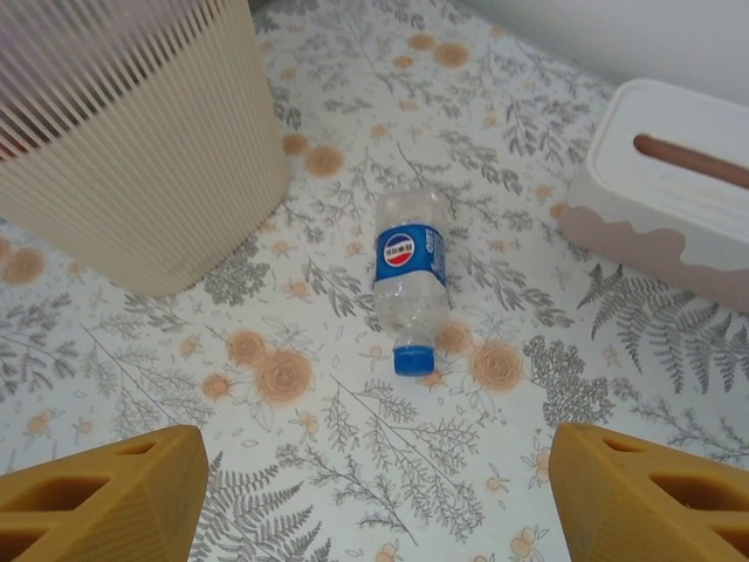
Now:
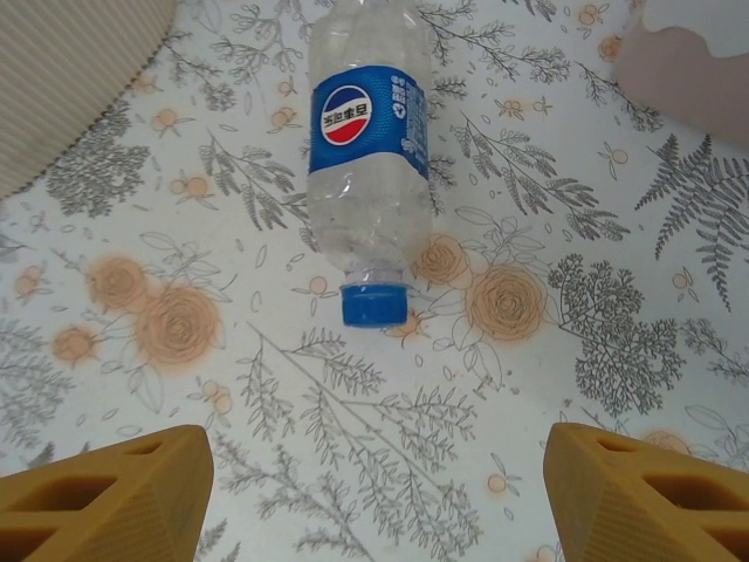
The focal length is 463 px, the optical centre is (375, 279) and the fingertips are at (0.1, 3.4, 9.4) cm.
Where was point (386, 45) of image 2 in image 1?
[421, 208]
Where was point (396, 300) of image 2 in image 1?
[428, 357]
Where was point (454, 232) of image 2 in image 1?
[462, 320]
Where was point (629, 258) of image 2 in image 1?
[574, 338]
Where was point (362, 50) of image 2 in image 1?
[406, 212]
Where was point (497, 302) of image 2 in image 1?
[491, 365]
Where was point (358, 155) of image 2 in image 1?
[406, 272]
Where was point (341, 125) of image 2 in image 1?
[396, 255]
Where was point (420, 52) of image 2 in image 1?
[440, 213]
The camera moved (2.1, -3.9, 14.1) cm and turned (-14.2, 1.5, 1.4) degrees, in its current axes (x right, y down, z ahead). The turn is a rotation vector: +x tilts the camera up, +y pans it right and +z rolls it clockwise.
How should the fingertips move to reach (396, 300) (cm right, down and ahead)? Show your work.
In image 1: (428, 357)
Lens distortion: small
With the camera's turn undone = (428, 357) rotated by (14.2, -1.5, -1.4) degrees = (416, 240)
Shift in y = 240 - 300 = -60 px
Pixels from centre = 240 - 279 = -39 px
Depth = (focal length · move down - pixels from centre · move ahead) / shift = (463 · (-3.9) - (-39) · 14.1) / (-60) = (-1805.7 - (-549.9)) / (-60) = -1255.8 / (-60) = 20.9 cm
Right of the camera = (x - centre x) · depth / focal length = (396 - 375) · 20.9 / 463 = 0.9 cm
Down from the camera = (y - centre y) · depth / focal length = (300 - 279) · 20.9 / 463 = 0.9 cm
Offset = (right, down, depth) - fingertips = (0.9, 0.9, 20.9) - (0.1, 3.4, 9.4) = (0.8, -2.5, 11.5) cm
Is that point where the fingertips would close? no
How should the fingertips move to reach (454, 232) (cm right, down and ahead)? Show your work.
In image 1: (462, 320)
Lens distortion: small
With the camera's turn undone = (462, 320) rotated by (14.2, -1.5, -1.4) degrees = (450, 203)
Shift in y = 203 - 232 = -29 px
Pixels from centre = 203 - 279 = -76 px
Depth = (focal length · move down - pixels from centre · move ahead) / shift = (463 · (-3.9) - (-76) · 14.1) / (-29) = (-1805.7 - (-1071.6)) / (-29) = -734.1 / (-29) = 25.3 cm
Right of the camera = (x - centre x) · depth / focal length = (454 - 375) · 25.3 / 463 = 4.3 cm
Down from the camera = (y - centre y) · depth / focal length = (232 - 279) · 25.3 / 463 = -2.6 cm
Offset = (right, down, depth) - fingertips = (4.3, -2.6, 25.3) - (0.1, 3.4, 9.4) = (4.2, -6.0, 15.9) cm
Is that point where the fingertips would close? no
